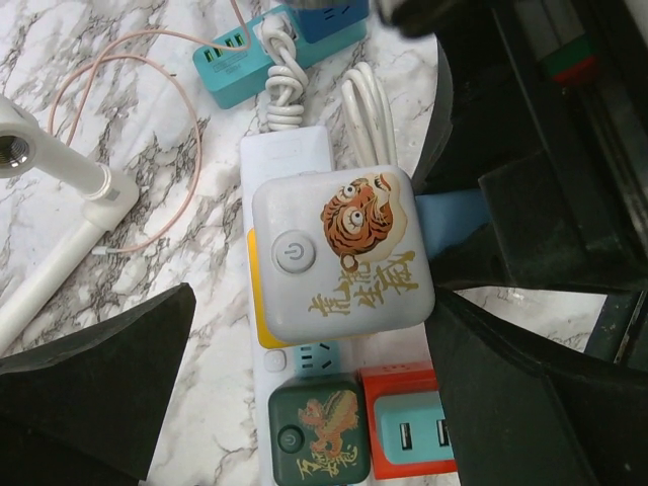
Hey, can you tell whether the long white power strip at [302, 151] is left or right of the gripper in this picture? left
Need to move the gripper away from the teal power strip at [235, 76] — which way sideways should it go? right
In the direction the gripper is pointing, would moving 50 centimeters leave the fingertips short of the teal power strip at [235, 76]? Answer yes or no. no
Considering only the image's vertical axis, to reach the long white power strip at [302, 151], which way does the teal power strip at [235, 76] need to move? down
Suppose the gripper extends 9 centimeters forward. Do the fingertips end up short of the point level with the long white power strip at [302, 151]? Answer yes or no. yes
